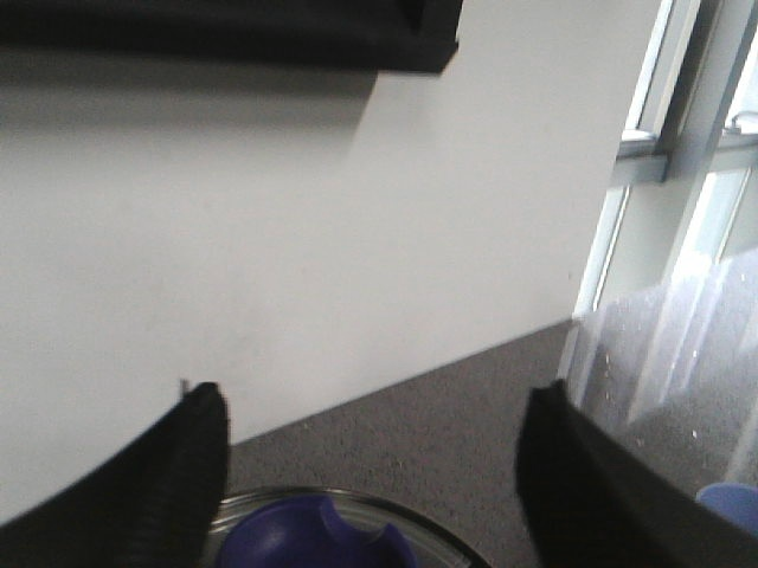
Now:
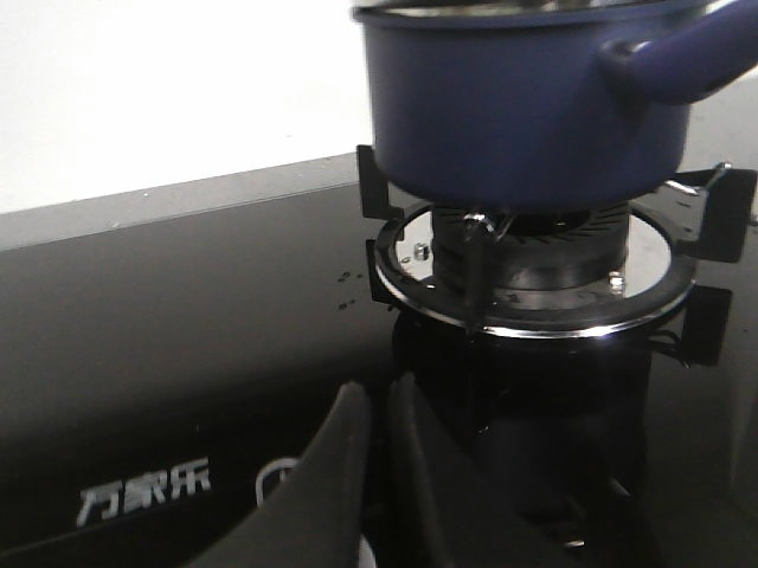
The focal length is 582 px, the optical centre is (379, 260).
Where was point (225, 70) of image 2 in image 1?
out of view
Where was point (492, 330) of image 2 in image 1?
out of view
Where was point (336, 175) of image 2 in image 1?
out of view
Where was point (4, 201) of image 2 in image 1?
out of view
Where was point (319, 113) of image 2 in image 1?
out of view
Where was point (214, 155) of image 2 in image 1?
out of view
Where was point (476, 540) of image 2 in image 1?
on the gripper
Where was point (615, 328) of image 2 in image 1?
out of view
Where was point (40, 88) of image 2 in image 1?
out of view
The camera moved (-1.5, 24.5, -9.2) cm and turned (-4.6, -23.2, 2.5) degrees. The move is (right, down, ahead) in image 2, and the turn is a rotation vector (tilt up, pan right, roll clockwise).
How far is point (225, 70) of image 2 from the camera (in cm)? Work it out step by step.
In image 1: out of view, so can't triangulate
Depth by eye ≈ 50.4 cm
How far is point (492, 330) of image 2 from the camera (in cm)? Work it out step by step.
In image 1: out of view, so can't triangulate
Depth by eye ≈ 27.5 cm
